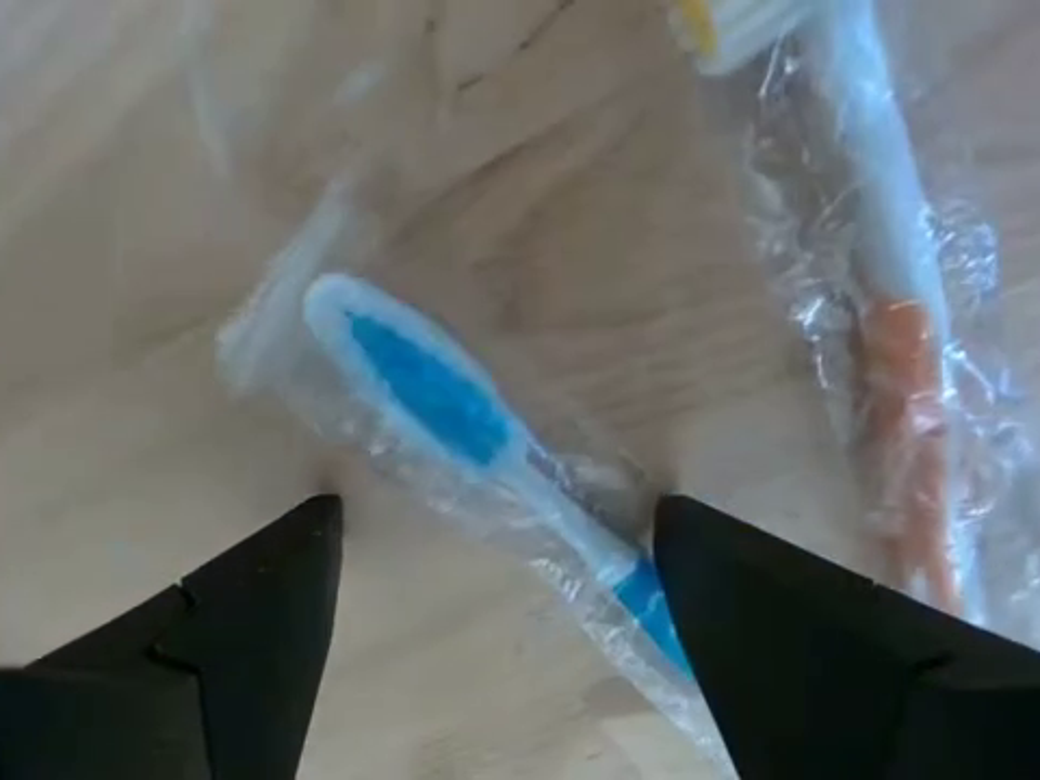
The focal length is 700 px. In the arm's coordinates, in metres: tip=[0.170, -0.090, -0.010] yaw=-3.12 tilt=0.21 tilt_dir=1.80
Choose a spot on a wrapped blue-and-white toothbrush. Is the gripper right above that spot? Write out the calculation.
Wrapped blue-and-white toothbrush: at (434, 412)
Where the gripper would land: (489, 502)
Offset right in the image ≈ -0.010 m
Offset up in the image ≈ 0.017 m
Image right, in the arm's axes = (cos(yaw), sin(yaw)) = (cos(-3.12), sin(-3.12)) = (-1.000, -0.022)
Image up, in the arm's axes = (-sin(yaw), cos(yaw)) = (0.022, -1.000)
Move = offset right × image right + offset up × image up = -0.010 × (-1.000, -0.022) + 0.017 × (0.022, -1.000) = (0.010, -0.017) m
Target = tip + move = (0.170, -0.090) + (0.010, -0.017) = (0.180, -0.107) m
Distance to move = √(0.010² + (-0.017)²) = 0.01972 m
Lined up (within 0.02 m)? 0.01972 < 0.02, so yes
